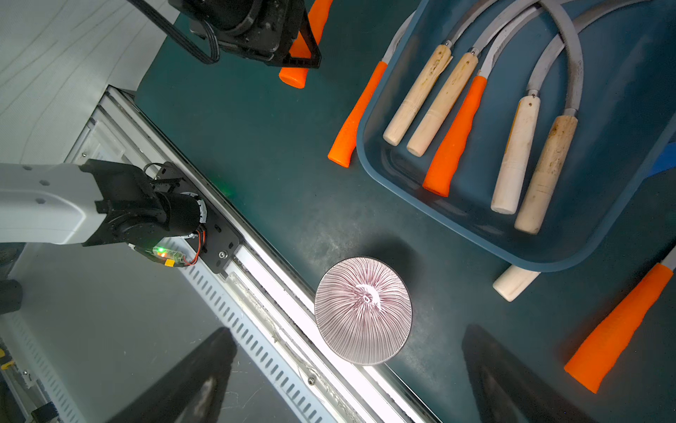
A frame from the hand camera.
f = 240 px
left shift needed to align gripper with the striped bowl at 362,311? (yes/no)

no

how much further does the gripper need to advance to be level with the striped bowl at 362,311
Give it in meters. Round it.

Approximately 0.16 meters.

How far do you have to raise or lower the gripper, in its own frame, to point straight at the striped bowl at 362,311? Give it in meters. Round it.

Down by 0.16 meters.

